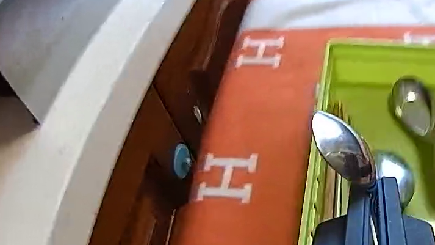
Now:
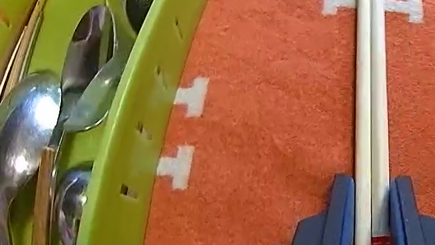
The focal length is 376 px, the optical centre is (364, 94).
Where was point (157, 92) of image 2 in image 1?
out of view
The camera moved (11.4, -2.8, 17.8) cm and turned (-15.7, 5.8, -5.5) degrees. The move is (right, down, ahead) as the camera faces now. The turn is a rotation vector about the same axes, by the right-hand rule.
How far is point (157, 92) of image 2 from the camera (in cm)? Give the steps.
Same point in image 1: out of view, so can't triangulate
Estimated depth ≈ 11.3 cm
